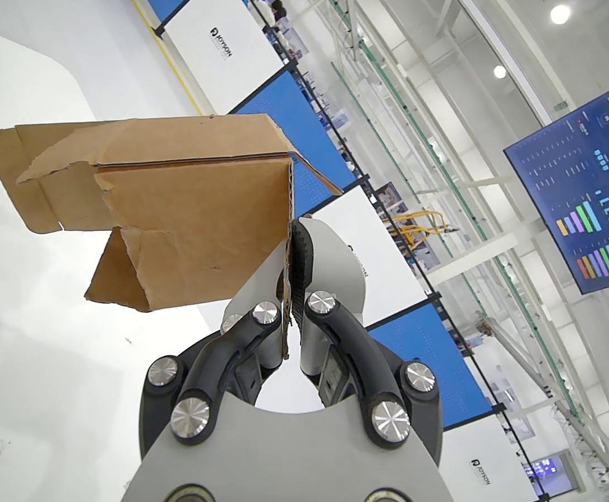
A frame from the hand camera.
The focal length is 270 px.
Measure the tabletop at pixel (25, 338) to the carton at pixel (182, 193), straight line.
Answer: Straight line: 301mm.
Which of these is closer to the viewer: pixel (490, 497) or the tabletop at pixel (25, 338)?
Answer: It looks like the tabletop at pixel (25, 338) is nearer.
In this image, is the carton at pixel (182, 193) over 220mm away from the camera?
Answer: No
